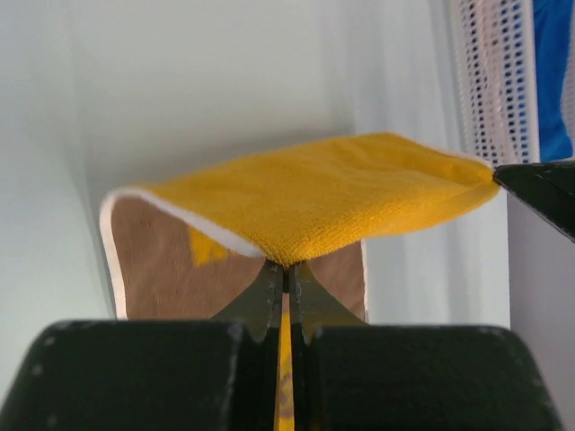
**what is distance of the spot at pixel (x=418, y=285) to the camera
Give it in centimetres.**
47.0 cm.

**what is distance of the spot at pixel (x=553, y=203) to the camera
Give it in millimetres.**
269 mm.

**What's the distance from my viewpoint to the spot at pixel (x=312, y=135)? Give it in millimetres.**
326 mm.

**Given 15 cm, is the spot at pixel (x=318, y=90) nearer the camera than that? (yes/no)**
No.

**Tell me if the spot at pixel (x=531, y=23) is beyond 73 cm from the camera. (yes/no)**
No.

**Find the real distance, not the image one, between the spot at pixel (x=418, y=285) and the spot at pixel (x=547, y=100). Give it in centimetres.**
38.3 cm.

